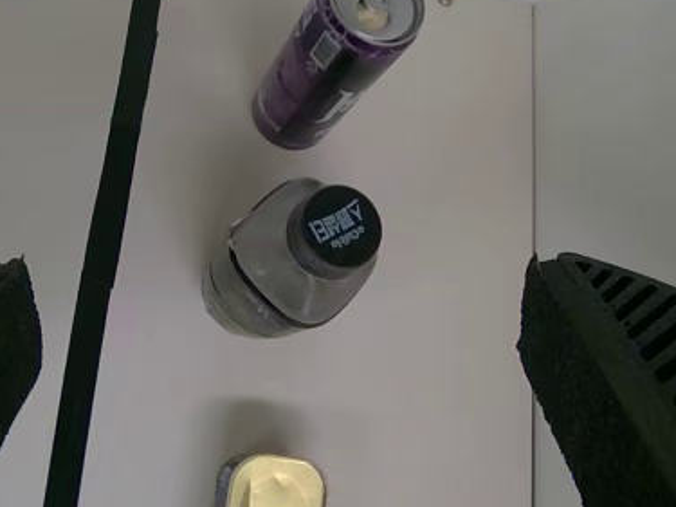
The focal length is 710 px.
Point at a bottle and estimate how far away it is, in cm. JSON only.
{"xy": [300, 255], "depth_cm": 31.0}
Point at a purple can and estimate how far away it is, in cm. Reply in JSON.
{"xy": [359, 24], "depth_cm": 36.0}
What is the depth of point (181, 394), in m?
0.429
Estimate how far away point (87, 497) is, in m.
0.397
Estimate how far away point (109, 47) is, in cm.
46.6
